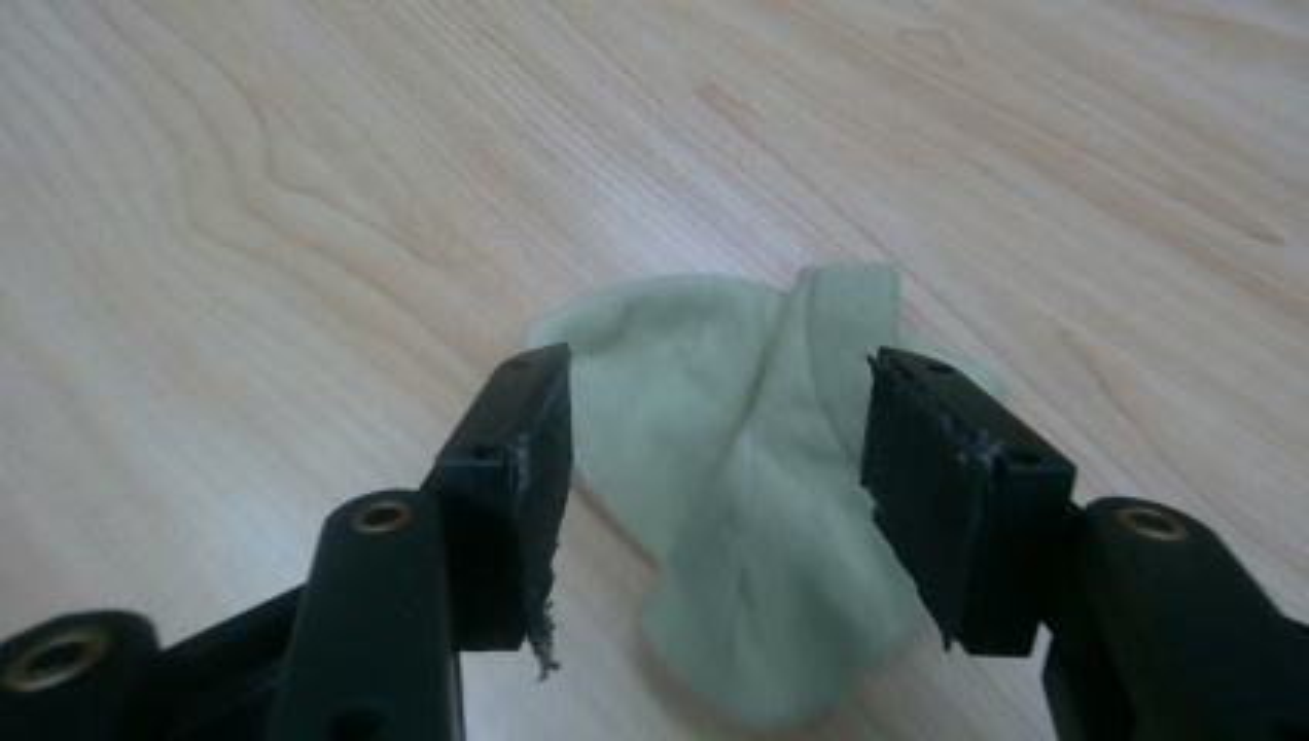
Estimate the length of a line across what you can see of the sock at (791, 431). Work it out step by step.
True span ≈ 8.9 cm
Edges: (728, 278), (883, 655)
Span in pixels = √((883 - 728)² + (655 - 278)²) = 408 px
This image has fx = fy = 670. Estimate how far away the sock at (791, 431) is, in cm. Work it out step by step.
Distance from the camera = focal length · true span / span in pixels = 670 · 8.9 / 408 = 14.6 cm
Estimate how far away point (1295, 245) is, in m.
0.171
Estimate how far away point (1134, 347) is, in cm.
16.2
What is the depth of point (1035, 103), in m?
0.192
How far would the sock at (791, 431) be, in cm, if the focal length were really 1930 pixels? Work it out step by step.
Distance from the camera = focal length · true span / span in pixels = 1930 · 8.9 / 408 = 42.1 cm
